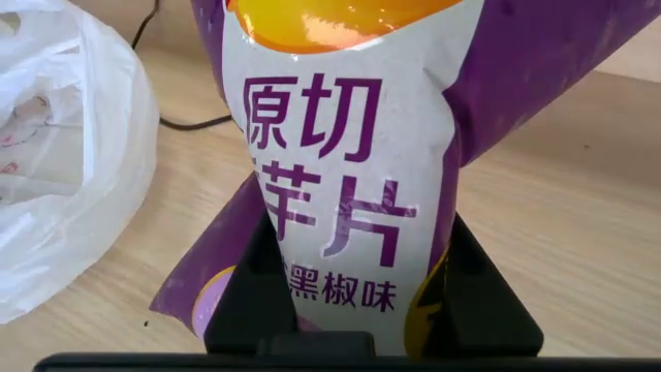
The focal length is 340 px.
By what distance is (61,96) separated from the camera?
0.337 metres

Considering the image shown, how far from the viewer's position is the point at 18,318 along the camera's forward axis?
9.50 inches

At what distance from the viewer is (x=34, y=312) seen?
24.3 centimetres

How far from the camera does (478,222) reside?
0.284m

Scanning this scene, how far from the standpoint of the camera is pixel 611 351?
0.230 m

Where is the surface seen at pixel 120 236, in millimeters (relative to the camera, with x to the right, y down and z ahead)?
(-174, 42, 277)

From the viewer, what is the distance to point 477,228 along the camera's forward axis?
28.1 centimetres

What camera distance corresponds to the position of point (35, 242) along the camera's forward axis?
24.0 centimetres

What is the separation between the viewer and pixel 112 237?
0.903 feet

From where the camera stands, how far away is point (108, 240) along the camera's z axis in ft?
0.896
